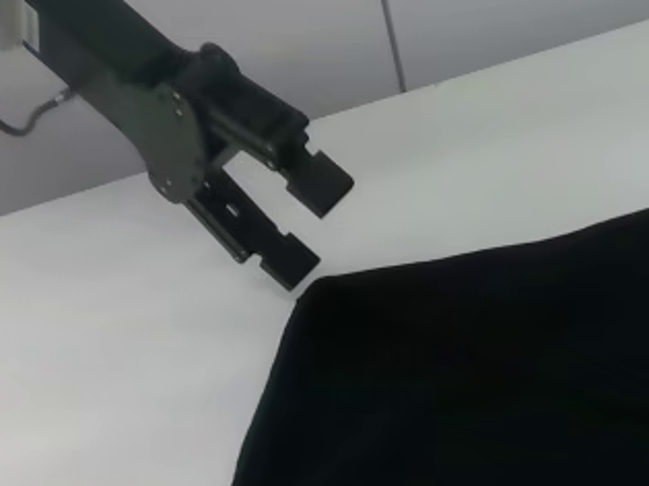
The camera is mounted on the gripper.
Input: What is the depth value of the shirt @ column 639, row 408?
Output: Approximately 394 mm.
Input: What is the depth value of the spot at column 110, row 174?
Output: Approximately 797 mm.
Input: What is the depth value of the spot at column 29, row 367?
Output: Approximately 538 mm.
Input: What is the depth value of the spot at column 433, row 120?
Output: Approximately 701 mm.
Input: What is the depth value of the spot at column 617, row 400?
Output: Approximately 400 mm.
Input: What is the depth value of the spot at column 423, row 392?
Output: Approximately 432 mm.
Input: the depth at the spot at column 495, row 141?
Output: Approximately 648 mm.
